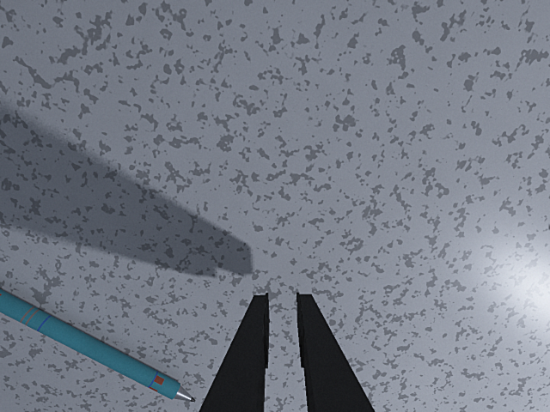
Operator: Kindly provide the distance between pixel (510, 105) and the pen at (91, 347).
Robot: ~0.226 meters
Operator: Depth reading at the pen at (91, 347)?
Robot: ~0.166 meters
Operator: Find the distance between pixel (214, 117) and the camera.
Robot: ~0.138 meters
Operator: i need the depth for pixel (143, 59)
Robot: ~0.131 meters
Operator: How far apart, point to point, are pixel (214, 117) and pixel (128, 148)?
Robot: ~0.040 meters
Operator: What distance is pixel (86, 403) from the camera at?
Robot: ~0.187 meters
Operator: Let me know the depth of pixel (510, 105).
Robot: ~0.137 meters
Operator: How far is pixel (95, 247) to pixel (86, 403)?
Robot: ~0.101 meters
